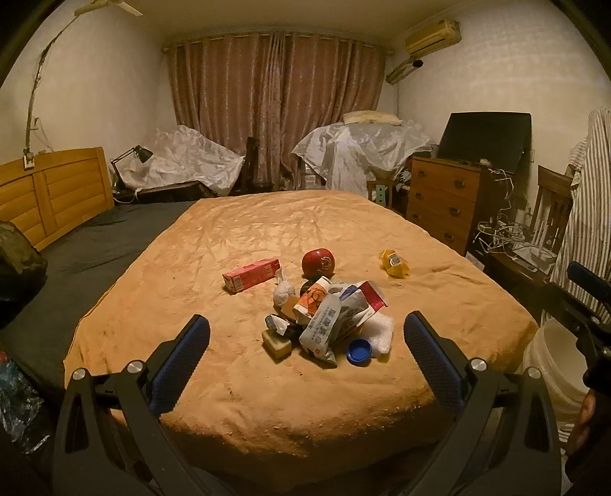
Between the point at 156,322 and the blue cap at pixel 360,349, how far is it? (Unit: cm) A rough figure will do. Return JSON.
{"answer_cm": 38}
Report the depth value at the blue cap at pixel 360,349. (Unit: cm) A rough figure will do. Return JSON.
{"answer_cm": 31}
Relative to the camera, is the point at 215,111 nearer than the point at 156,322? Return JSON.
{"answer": false}
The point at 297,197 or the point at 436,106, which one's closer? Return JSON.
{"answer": "point at 297,197"}
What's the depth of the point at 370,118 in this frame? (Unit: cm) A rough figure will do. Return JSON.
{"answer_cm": 220}
